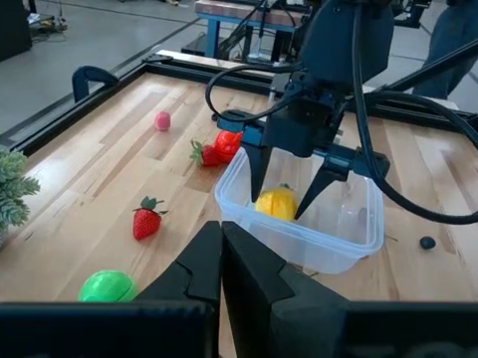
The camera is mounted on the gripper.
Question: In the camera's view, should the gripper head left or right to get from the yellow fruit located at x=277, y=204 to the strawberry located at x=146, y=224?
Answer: left

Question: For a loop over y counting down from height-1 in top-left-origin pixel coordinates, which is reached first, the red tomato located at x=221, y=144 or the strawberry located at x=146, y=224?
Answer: the strawberry

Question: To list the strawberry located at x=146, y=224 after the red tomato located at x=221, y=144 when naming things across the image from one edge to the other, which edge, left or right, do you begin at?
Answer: right

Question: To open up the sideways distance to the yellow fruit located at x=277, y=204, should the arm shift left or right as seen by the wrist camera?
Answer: left

